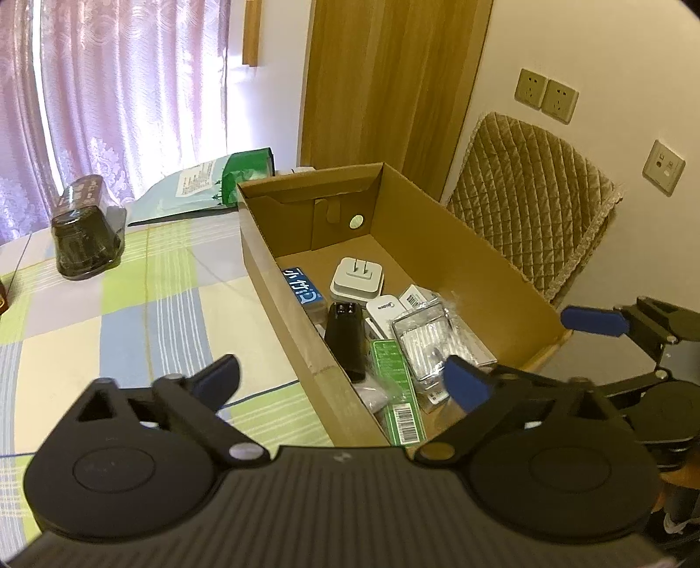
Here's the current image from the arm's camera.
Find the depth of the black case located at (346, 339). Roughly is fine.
That's 31 cm.
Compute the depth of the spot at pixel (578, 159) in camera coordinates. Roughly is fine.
The camera is 53 cm from the spot at pixel (578, 159).
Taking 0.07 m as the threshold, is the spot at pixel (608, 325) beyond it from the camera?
yes
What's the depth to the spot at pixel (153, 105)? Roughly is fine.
104 cm, roughly.
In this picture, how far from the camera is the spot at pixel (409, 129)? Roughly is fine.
It's about 76 cm away.
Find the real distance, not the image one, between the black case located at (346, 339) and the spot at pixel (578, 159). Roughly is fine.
Best guess: 63 cm.
